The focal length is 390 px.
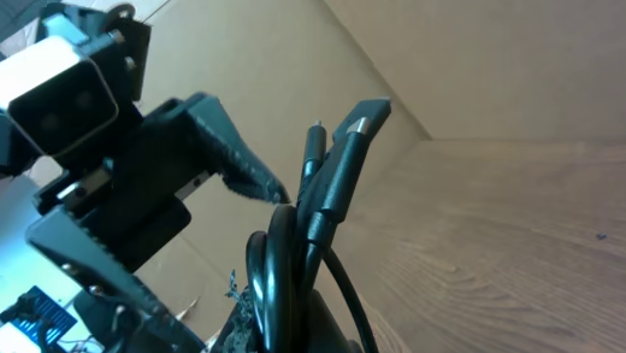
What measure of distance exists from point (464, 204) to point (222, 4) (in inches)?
27.75

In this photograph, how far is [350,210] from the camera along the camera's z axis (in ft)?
3.314

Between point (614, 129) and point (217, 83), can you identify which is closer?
point (614, 129)

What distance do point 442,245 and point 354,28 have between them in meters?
0.528

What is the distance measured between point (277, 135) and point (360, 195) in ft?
0.888

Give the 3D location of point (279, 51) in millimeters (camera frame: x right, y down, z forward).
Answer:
(-82, -310, 952)

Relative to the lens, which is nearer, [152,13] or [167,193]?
[167,193]

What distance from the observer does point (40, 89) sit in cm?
16.1

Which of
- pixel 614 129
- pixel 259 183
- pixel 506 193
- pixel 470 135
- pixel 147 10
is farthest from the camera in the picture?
pixel 147 10

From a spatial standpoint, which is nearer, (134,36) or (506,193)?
(134,36)

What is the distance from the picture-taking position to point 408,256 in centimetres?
66.3

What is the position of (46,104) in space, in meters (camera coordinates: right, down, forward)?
(-0.120, -0.032, 0.167)

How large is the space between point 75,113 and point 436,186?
70.0cm

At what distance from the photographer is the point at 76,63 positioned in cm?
16.8

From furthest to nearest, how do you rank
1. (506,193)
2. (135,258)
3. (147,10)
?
(147,10)
(506,193)
(135,258)

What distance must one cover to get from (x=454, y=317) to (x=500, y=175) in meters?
0.277

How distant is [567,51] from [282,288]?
0.544 metres

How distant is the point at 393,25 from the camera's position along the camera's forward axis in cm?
75.4

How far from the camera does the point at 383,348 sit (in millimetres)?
532

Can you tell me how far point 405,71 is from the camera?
84.5 centimetres

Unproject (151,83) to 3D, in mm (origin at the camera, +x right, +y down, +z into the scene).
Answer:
(-381, -218, 892)

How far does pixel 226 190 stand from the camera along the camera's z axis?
3.085 feet

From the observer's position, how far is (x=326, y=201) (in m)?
0.094
